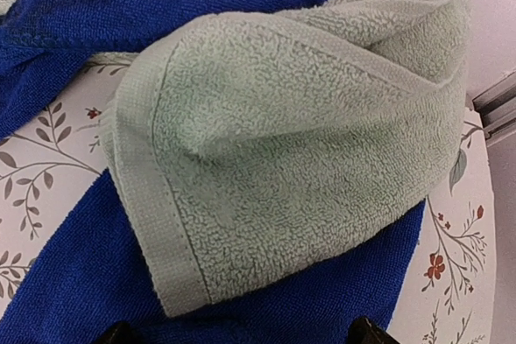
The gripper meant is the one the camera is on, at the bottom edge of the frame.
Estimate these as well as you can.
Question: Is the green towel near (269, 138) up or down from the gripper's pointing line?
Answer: Up.

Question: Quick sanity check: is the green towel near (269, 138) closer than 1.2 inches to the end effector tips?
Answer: Nope.

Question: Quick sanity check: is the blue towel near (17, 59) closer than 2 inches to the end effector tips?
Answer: Nope.

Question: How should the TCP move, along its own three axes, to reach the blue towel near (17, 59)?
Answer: Left: 3.4 inches / up: 3.7 inches / forward: 1.5 inches.

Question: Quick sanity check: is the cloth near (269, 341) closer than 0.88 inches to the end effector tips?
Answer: Yep.

